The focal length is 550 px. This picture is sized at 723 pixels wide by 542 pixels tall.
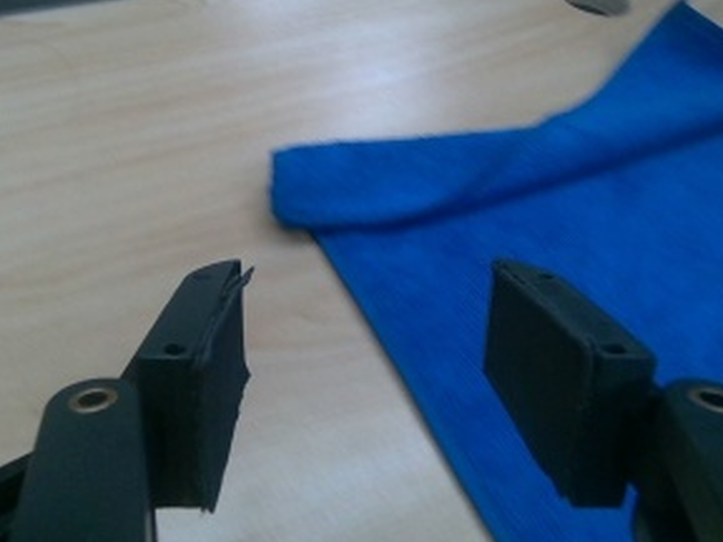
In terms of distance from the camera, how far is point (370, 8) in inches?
13.29

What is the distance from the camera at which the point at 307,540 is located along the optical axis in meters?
0.155

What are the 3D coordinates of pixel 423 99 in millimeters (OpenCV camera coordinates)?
(31, -90, 289)

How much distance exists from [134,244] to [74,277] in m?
0.025

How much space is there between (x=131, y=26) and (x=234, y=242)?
0.547 ft

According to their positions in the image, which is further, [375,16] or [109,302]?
[375,16]

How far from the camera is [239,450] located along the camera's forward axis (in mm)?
167

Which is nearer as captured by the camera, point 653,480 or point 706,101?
point 653,480

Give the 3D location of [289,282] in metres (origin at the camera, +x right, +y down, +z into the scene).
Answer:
(-0.028, 0.004, 0.207)

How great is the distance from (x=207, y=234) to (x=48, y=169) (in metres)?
0.078

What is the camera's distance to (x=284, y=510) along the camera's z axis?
0.159m

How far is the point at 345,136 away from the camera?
26.2cm

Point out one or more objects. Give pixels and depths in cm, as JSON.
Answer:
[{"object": "soft ridge", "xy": [478, 179], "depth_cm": 24.2}]

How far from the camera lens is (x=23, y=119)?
238 mm

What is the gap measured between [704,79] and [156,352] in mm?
357

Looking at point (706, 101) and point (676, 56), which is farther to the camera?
point (676, 56)

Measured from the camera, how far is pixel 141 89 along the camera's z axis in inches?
10.32

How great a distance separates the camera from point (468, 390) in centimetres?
19.1
